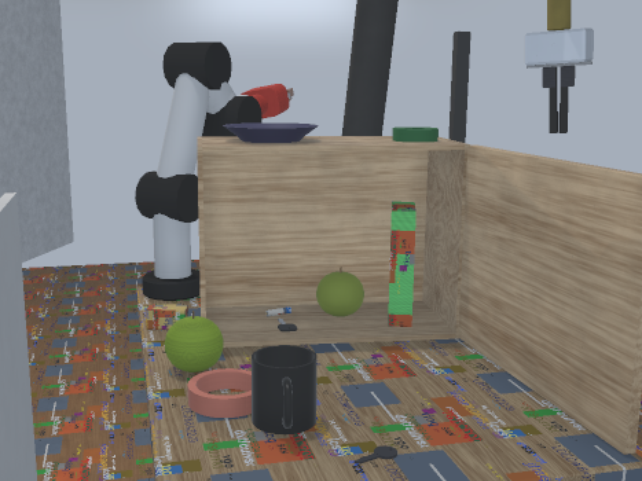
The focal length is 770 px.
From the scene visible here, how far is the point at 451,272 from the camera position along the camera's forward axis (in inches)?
47.22

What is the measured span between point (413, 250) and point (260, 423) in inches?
16.96

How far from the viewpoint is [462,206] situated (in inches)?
45.11

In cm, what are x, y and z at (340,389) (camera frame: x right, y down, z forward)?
(2.5, 19.2, 98.8)

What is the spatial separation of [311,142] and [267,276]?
0.27 meters

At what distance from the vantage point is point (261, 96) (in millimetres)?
1559

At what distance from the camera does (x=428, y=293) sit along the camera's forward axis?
1.33 m

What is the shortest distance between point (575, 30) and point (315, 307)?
0.68 m

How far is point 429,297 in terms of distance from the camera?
131.8 centimetres

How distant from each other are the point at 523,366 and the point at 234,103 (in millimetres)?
713

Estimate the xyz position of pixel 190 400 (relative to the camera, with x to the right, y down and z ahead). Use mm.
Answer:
(-158, 194, 920)

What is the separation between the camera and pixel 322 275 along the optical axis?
4.344 feet

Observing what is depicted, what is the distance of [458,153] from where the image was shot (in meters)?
1.16

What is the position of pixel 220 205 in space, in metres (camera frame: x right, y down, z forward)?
(-0.167, -0.058, 1.272)

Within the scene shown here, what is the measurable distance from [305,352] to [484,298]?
1.054 ft

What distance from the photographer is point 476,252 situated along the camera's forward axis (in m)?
1.12

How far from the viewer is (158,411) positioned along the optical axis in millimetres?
913
